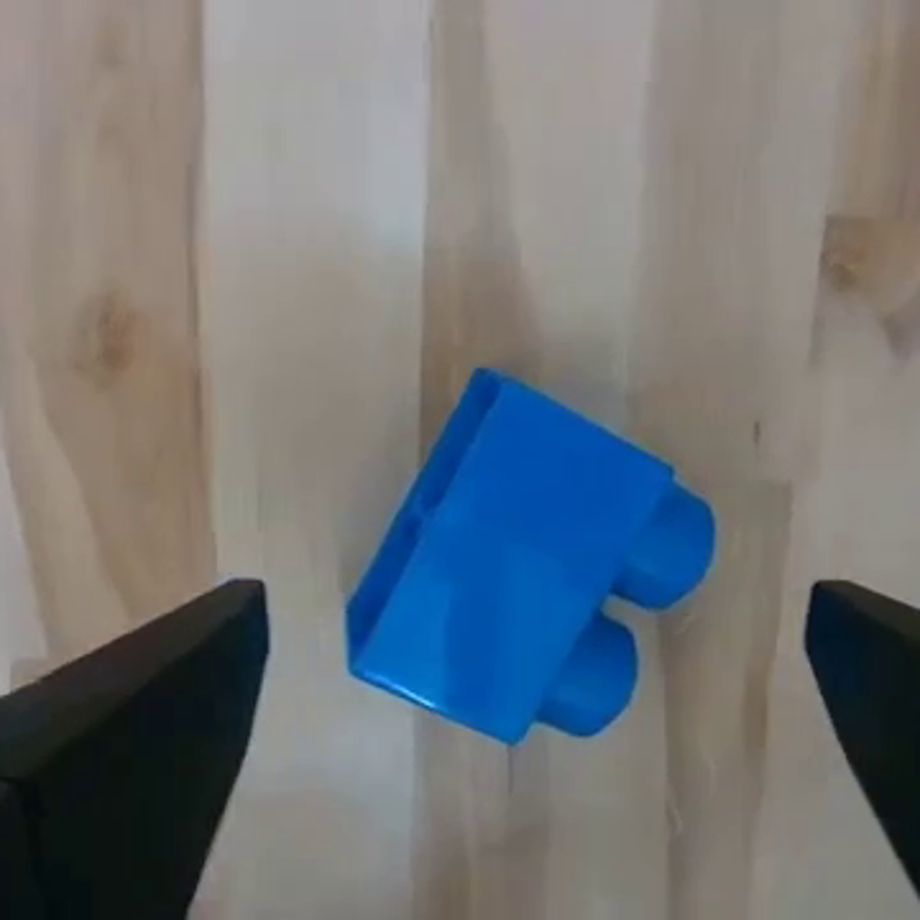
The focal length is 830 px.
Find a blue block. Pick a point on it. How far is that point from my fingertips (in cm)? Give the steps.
Where the fingertips would meet: at (544, 612), depth ≈ 11.0 cm
Blue block: at (548, 522), depth ≈ 15.1 cm
Forward = object depth - fingertip depth = 15.1 - 11.0 = 4.1 cm
Right of the fingertips ≈ 0.5 cm
Down from the fingertips ≈ -0.9 cm
Distance = sqrt(forward^2 + right^2 + down^2) = sqrt(4.1^2 + 0.5^2 + (-0.9)^2) = 4.2 cm
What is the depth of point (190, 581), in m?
0.178
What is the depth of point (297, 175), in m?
0.165
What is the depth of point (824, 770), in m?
0.215
